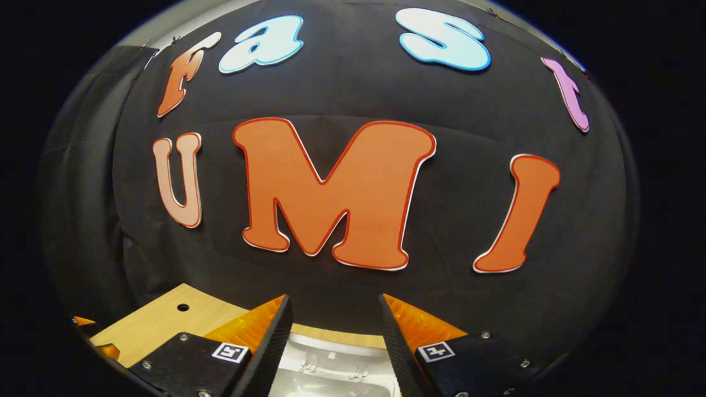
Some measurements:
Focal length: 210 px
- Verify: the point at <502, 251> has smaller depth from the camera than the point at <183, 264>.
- Yes.
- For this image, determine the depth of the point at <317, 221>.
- About 0.333 m.
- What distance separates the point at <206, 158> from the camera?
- About 0.342 m.
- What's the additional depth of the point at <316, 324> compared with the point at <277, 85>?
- About 0.164 m.
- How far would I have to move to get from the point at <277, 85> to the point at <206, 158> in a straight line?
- About 0.227 m.
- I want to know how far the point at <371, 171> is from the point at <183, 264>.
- About 0.722 m.
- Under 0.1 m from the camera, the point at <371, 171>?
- No.
